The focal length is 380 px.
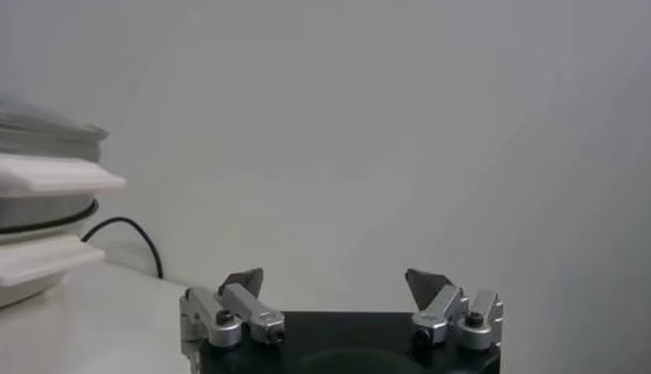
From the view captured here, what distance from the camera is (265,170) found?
561 mm

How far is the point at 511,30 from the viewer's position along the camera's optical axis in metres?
0.48

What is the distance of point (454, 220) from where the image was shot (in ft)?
1.66

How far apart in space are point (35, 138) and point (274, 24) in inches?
15.44

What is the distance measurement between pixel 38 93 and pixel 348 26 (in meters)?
0.54

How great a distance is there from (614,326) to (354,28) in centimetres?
51.1

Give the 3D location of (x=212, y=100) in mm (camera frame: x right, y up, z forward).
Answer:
(-173, 133, 574)

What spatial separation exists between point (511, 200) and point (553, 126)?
0.10 meters

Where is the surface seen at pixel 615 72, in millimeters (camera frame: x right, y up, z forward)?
(351, 138, 457)

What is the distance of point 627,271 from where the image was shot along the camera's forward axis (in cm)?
46.1

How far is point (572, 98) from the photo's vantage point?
0.47m

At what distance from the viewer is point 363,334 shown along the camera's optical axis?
0.15 m

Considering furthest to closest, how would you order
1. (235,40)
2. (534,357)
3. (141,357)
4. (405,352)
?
1. (235,40)
2. (534,357)
3. (141,357)
4. (405,352)

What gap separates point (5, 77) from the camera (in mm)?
640

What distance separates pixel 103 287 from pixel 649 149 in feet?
2.37

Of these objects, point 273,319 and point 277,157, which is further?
point 277,157

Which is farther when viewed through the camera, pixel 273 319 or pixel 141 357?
pixel 141 357

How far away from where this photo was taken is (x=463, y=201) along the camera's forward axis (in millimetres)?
503

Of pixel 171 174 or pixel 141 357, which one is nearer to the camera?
pixel 141 357

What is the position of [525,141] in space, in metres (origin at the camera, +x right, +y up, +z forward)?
(0.255, 0.058, 0.483)

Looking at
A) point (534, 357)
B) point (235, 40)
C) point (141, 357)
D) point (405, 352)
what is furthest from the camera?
point (235, 40)

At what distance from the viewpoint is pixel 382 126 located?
1.724ft

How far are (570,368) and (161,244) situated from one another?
60.1cm
